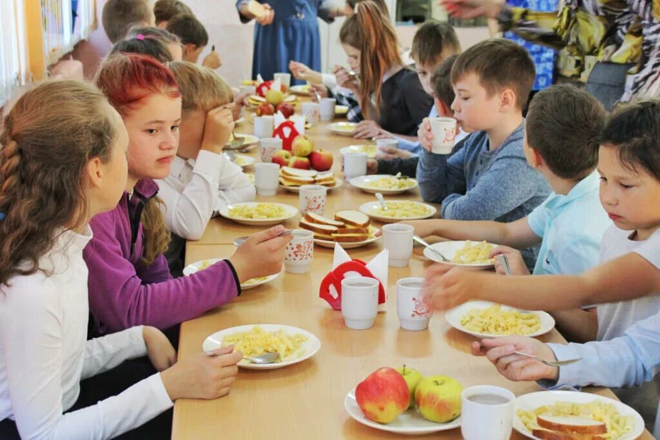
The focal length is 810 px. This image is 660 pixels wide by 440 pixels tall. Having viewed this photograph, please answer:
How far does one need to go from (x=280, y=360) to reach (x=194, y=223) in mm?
886

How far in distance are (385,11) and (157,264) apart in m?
2.60

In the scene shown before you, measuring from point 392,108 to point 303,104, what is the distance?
46 cm

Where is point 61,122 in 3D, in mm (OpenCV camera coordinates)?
(-465, -168, 1406)

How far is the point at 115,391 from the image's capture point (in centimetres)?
180

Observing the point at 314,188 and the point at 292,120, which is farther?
the point at 292,120

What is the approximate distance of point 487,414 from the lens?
110 centimetres

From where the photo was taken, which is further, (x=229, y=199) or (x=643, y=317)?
(x=229, y=199)

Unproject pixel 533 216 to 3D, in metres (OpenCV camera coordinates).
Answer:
(0.56, -0.01, 2.23)

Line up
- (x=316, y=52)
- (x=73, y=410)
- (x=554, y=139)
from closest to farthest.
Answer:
(x=73, y=410)
(x=554, y=139)
(x=316, y=52)

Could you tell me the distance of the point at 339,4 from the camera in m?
6.81

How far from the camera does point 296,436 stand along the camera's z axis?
1.19 metres

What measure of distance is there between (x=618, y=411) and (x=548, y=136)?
0.90 metres

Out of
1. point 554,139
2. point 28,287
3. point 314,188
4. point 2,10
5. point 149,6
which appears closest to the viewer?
point 28,287

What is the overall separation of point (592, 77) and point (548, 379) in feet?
7.04

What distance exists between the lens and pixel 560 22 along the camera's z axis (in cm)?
307

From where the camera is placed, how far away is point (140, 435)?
5.65ft

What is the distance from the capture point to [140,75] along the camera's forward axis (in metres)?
1.92

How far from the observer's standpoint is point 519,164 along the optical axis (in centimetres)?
238

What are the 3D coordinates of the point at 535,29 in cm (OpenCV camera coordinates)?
(76, -70, 300)

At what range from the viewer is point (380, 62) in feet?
13.3

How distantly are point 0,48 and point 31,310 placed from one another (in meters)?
1.93

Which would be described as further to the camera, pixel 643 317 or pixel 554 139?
pixel 554 139
